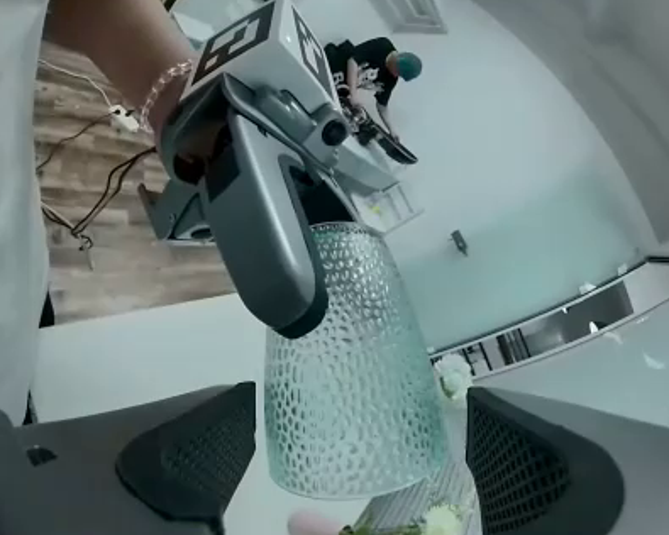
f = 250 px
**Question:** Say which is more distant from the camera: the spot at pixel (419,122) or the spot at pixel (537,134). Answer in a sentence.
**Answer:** Ranking the spot at pixel (419,122) and the spot at pixel (537,134) by depth, the farther comes out as the spot at pixel (419,122).

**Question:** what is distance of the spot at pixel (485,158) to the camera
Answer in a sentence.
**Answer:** The spot at pixel (485,158) lies at roughly 184 centimeters from the camera.

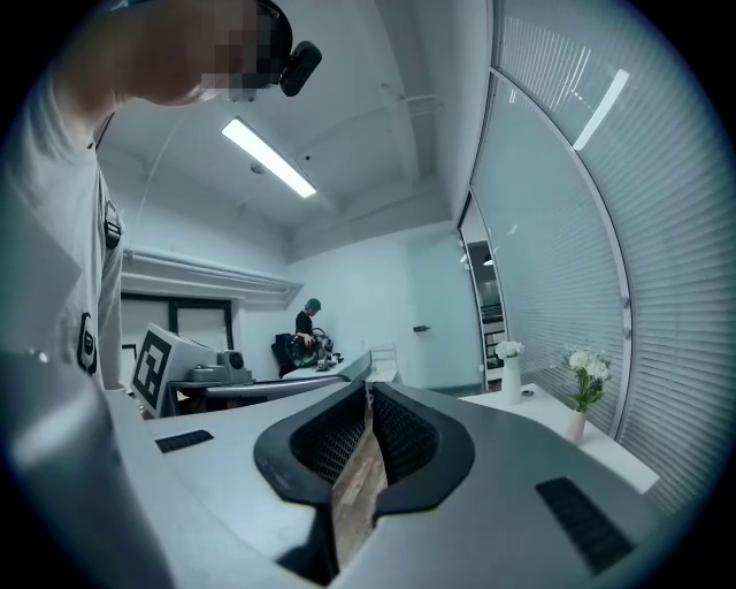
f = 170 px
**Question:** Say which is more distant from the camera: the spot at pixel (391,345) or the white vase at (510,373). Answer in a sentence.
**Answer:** Ranking the spot at pixel (391,345) and the white vase at (510,373) by depth, the farther comes out as the spot at pixel (391,345).

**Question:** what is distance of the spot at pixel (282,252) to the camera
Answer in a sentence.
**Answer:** The spot at pixel (282,252) lies at roughly 313 centimeters from the camera.

